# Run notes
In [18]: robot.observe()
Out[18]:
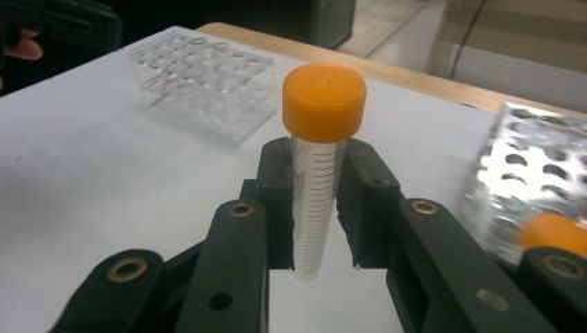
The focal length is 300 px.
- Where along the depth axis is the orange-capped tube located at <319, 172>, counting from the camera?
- 84 millimeters
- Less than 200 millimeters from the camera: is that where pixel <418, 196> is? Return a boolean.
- false
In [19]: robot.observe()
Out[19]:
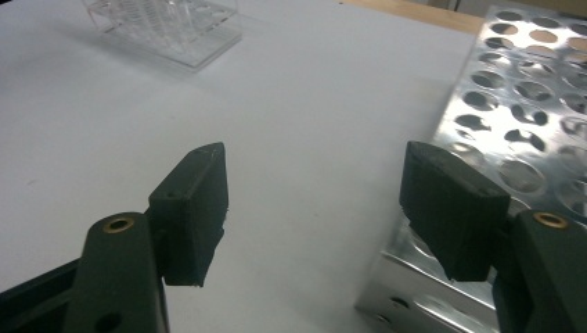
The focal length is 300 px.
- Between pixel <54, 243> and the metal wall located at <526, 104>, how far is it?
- 296 millimeters
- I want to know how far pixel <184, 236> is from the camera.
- 70 millimeters
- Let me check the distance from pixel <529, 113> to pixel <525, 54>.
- 61 millimeters
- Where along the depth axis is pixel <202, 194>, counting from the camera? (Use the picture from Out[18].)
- 292 millimeters
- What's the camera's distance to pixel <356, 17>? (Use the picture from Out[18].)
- 2570 millimeters
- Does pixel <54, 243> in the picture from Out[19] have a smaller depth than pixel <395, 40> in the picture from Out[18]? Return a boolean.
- true
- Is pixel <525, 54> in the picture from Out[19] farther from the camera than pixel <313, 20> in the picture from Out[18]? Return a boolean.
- false
